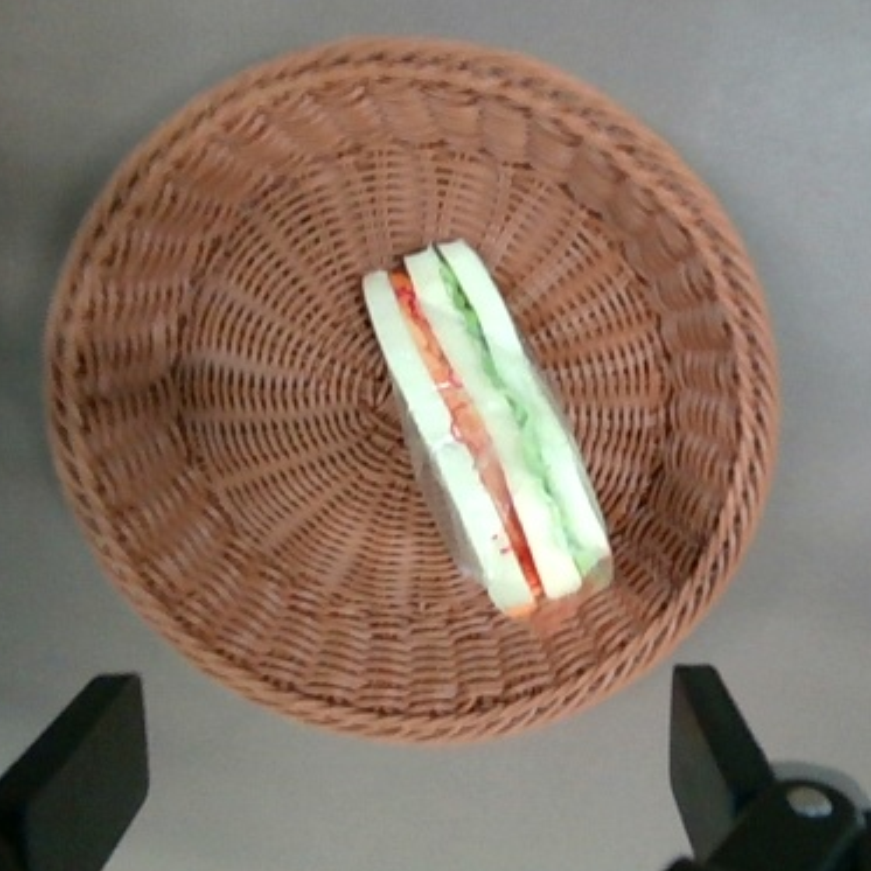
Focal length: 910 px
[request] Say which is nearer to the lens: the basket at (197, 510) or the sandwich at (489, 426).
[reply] It's the sandwich.
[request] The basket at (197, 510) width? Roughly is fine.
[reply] Close to 29 centimetres.
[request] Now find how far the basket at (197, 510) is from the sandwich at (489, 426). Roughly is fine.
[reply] The distance is about 17 centimetres.
